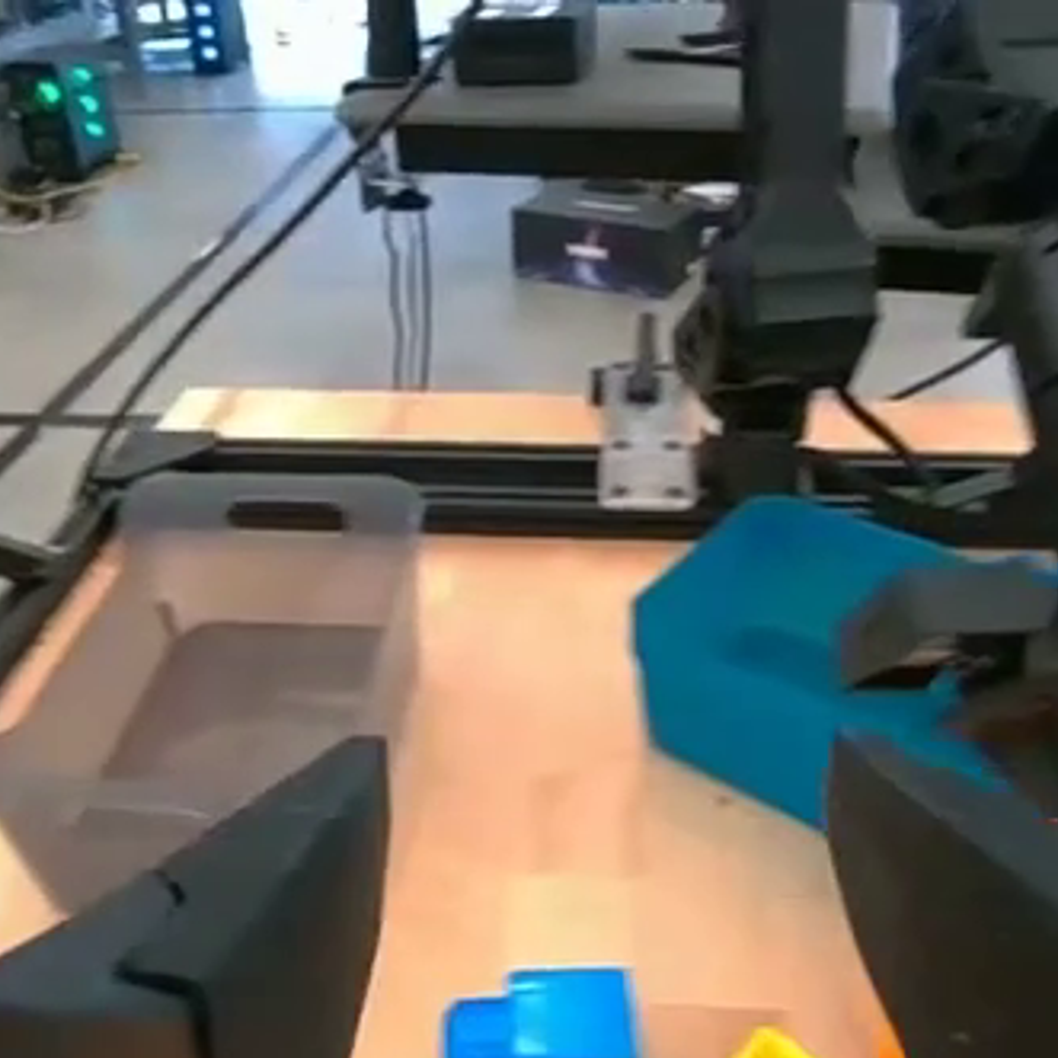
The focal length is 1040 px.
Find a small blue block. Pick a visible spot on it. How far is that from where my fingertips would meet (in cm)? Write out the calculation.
Where the fingertips would meet: at (599, 767), depth: about 11.0 cm
Small blue block: at (541, 1040), depth: about 30.5 cm
Forward = object depth - fingertip depth = 30.5 - 11.0 = 19.5 cm
Right of the fingertips: about 0.1 cm
Down from the fingertips: about 11.5 cm
Distance = sqrt(forward^2 + right^2 + down^2) = sqrt(19.5^2 + 0.1^2 + 11.5^2) = 22.6 cm
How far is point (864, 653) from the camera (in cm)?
25.9
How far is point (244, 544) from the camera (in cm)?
50.6
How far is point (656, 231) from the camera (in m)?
3.032
